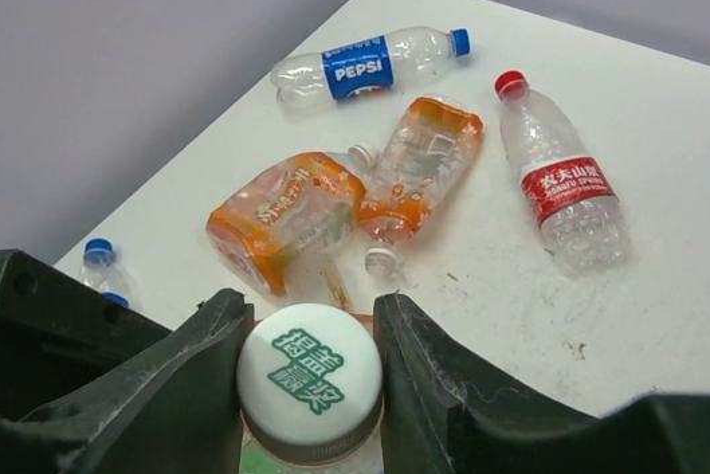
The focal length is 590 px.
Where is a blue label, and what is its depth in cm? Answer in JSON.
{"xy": [357, 63], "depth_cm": 67.1}
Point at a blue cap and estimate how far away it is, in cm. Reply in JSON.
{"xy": [459, 34], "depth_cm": 66.9}
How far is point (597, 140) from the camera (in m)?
0.584
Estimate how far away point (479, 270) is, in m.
0.541
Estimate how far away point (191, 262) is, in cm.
64.1
